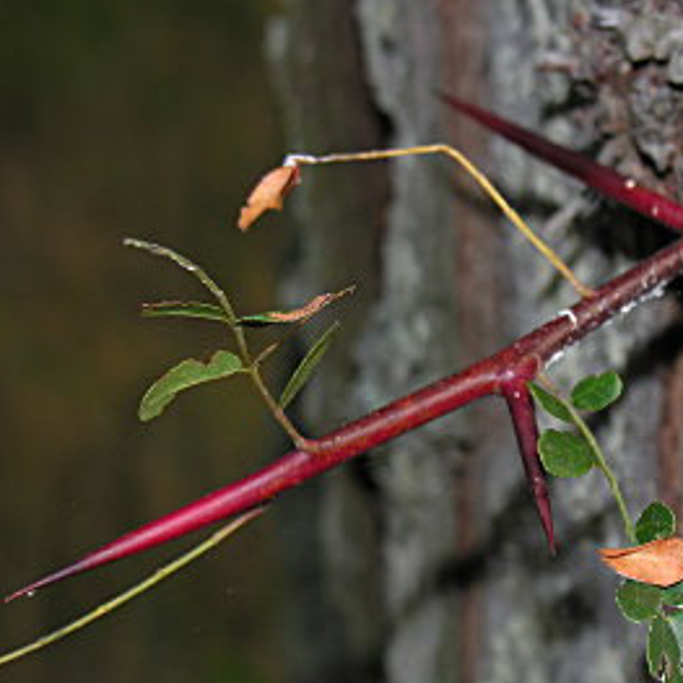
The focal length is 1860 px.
Measured in 3D, the distance from the leaf cluster at [642, 596] to the green leaflet at [188, 380] is 2.6 inches.
The red stem at [554, 341] lies at a distance from the withered leaf at [653, 562] of about 1.3 inches.
